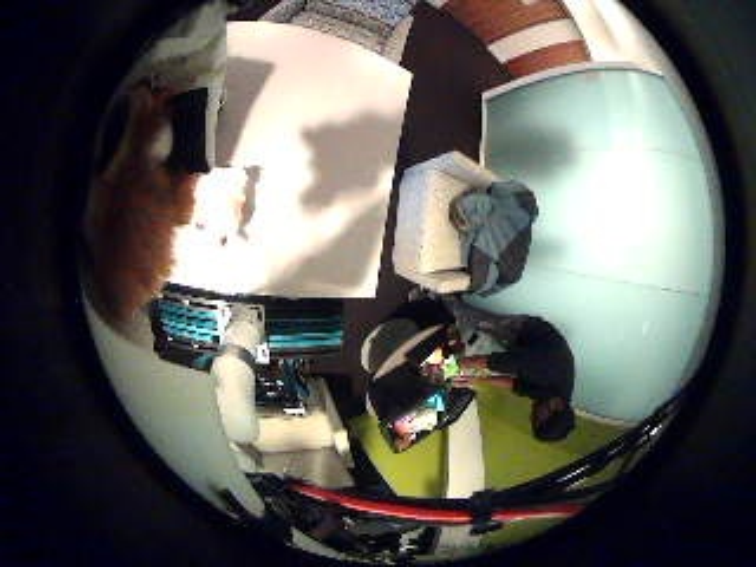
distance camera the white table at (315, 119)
37.0 centimeters
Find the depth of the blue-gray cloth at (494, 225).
115.3 centimeters
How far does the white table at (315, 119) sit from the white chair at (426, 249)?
83.7 centimeters
